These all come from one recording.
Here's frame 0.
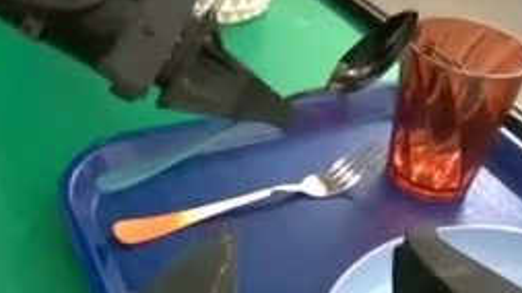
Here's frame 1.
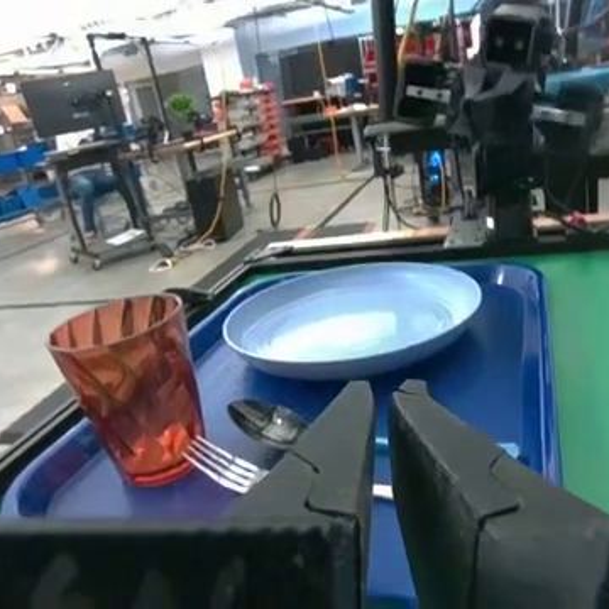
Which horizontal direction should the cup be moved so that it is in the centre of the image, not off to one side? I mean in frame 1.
right
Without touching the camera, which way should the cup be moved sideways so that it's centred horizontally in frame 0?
left
